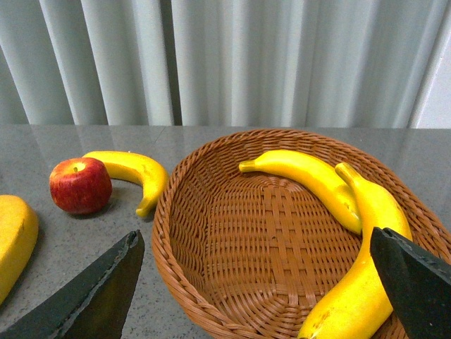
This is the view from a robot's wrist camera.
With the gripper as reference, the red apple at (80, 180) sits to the left.
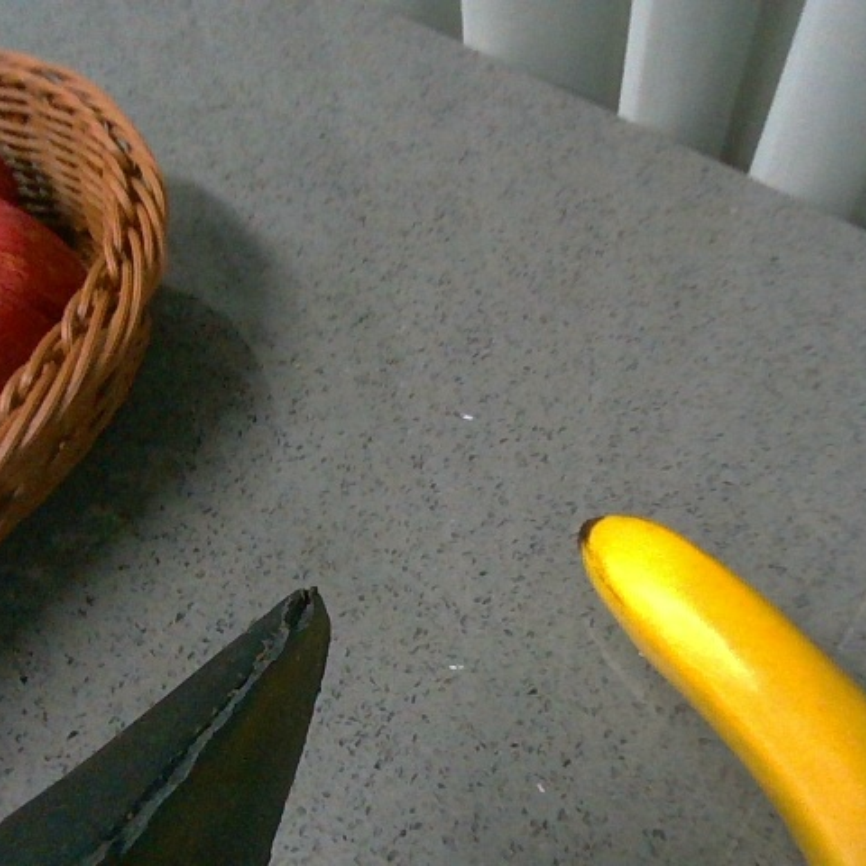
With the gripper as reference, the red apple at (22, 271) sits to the left.
